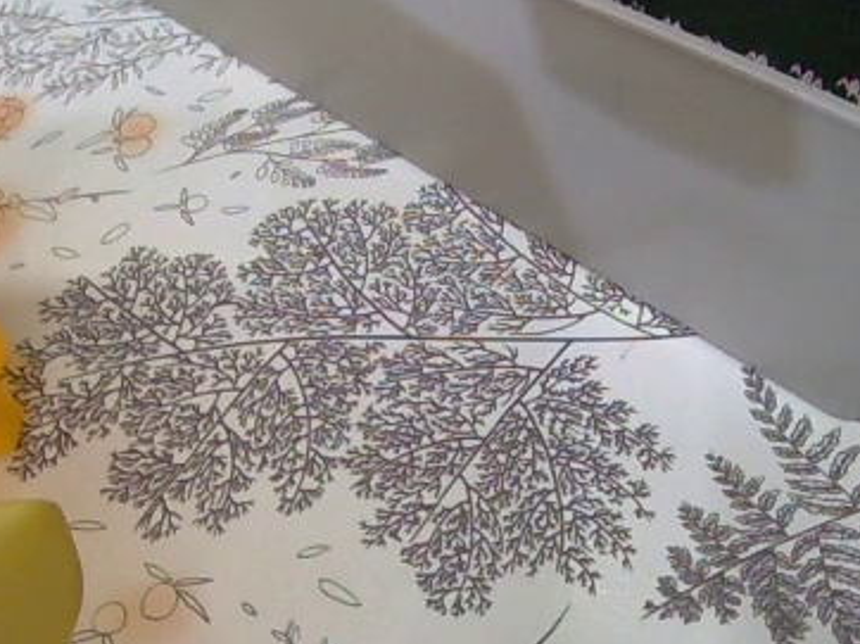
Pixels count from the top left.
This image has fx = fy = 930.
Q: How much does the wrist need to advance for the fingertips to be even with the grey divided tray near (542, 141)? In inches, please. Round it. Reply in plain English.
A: The along-axis distance from the fingertips to the grey divided tray near (542, 141) works out to 4 in.
